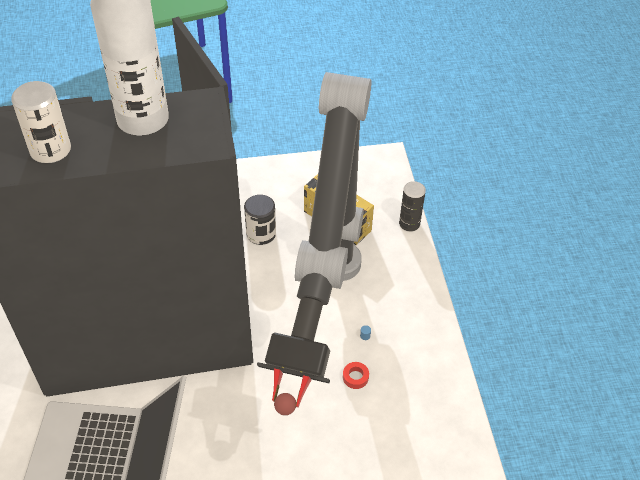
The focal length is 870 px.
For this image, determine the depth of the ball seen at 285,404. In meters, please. 1.53
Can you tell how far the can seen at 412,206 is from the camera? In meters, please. 2.09
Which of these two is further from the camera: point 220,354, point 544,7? point 544,7
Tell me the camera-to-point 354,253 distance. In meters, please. 2.07
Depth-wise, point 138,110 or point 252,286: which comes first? point 138,110
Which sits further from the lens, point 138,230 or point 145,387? point 145,387
